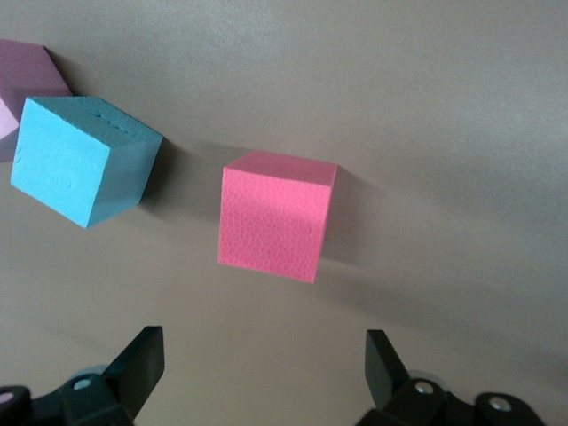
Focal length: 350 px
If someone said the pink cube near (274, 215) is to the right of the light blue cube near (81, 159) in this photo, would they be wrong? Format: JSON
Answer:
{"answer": "no"}
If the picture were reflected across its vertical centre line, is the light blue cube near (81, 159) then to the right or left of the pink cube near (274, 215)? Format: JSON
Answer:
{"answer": "right"}
